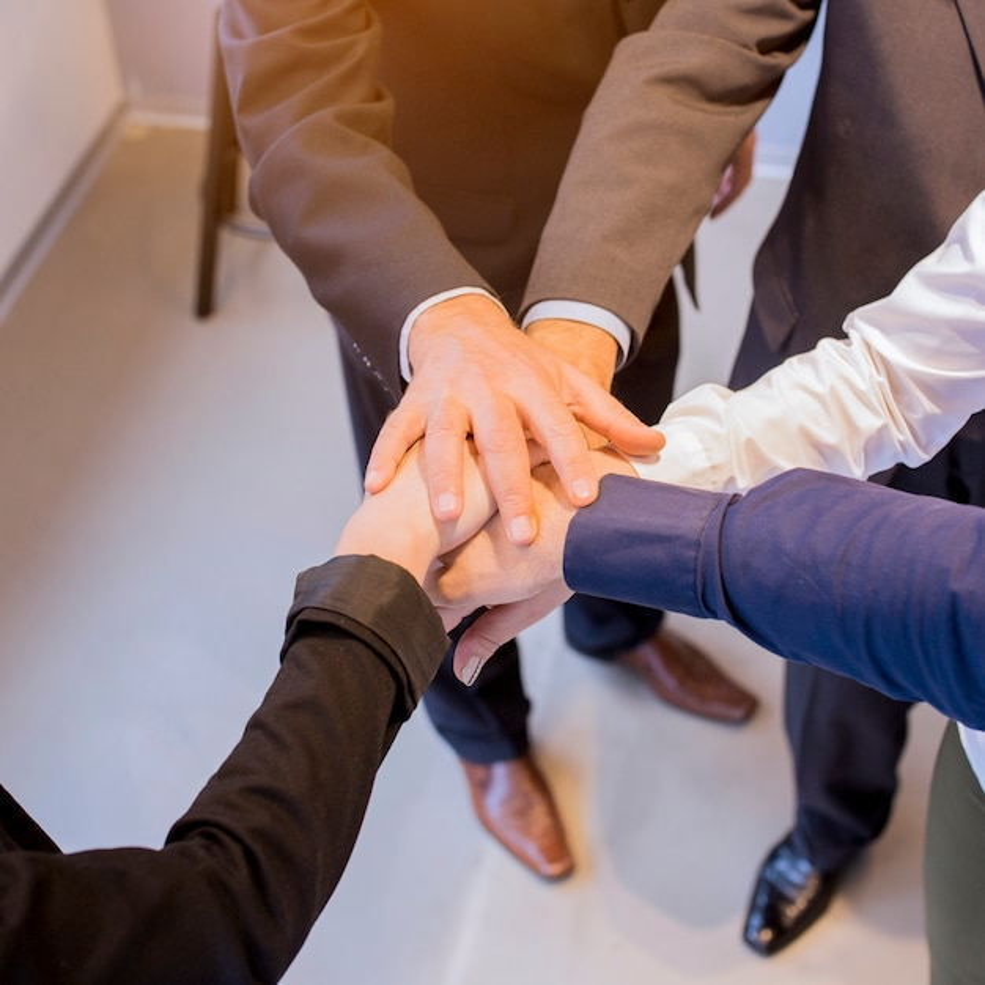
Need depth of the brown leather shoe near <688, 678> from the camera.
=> ~7.8 ft
